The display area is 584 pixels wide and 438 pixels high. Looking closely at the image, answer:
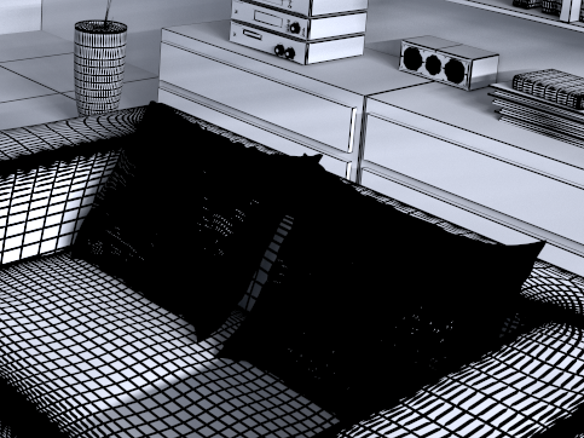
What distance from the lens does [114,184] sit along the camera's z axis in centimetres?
257

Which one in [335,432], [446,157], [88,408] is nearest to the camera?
[335,432]

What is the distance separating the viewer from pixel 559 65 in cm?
371

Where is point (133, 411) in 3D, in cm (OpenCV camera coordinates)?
(-29, 35, 208)

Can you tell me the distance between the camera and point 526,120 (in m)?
3.42

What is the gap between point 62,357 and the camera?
7.30ft

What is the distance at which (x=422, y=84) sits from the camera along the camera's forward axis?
3.87m

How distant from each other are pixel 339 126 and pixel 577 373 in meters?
2.00

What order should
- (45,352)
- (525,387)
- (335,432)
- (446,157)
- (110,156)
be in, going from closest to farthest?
(335,432), (525,387), (45,352), (110,156), (446,157)

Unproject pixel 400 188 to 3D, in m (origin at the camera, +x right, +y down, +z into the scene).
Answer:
(0.36, -0.10, 3.60)

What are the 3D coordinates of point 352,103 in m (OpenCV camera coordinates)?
(0.21, -0.40, 3.70)

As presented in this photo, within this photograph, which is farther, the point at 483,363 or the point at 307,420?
the point at 307,420

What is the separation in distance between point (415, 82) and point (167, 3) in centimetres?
179

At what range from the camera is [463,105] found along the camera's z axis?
3631 mm

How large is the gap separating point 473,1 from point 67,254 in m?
1.67

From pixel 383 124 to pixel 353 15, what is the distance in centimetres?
65

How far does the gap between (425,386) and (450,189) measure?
1746mm

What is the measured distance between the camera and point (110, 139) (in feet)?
8.95

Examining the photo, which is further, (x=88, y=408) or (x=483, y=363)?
(x=88, y=408)

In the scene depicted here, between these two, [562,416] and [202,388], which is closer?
[562,416]

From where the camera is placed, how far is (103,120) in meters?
2.84

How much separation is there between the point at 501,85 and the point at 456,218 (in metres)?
0.46

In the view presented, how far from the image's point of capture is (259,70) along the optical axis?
3999mm
